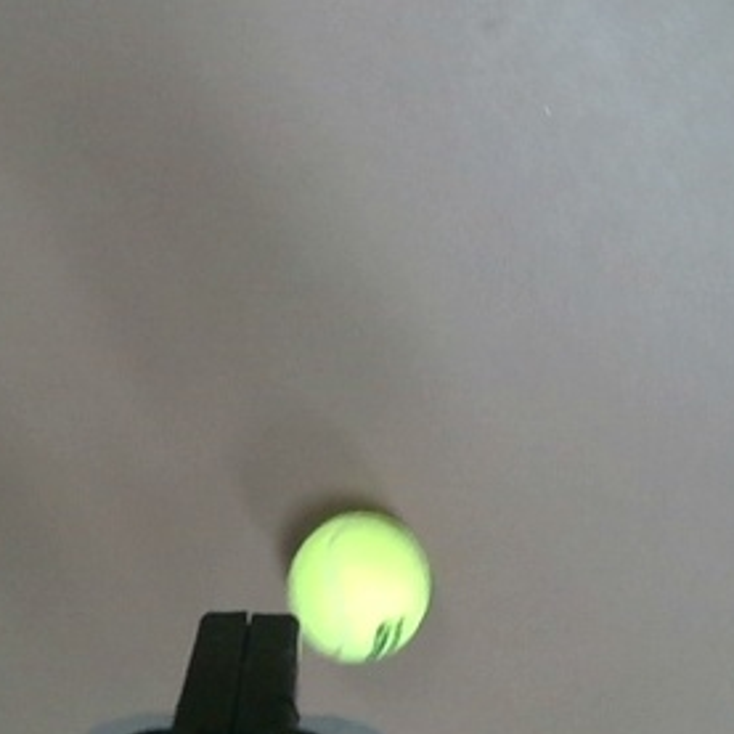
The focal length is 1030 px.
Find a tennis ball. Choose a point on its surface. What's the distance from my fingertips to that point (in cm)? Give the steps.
Where the fingertips would meet: pixel (245, 672), depth ~ 16.4 cm
Tennis ball: pixel (361, 584), depth ~ 43.2 cm
Forward = object depth - fingertip depth = 43.2 - 16.4 = 26.8 cm
Right of the fingertips ~ 3.2 cm
Down from the fingertips ~ 6.4 cm
Straight-line distance = sqrt(forward**2 + right**2 + down**2) = sqrt(26.8**2 + 3.2**2 + 6.4**2) = 27.7 cm
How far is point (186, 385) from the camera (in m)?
0.474
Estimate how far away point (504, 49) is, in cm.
42.1
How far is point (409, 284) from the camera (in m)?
0.450
